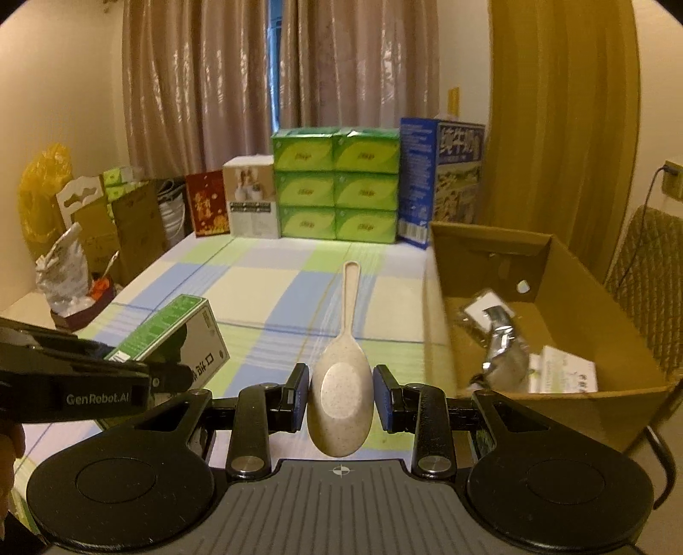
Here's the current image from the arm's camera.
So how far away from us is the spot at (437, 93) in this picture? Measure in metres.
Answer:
~1.259 metres
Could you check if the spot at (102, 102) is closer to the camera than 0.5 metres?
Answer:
No
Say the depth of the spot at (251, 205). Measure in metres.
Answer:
~0.688 metres
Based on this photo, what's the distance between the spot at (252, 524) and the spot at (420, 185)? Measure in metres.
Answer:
~0.638 metres
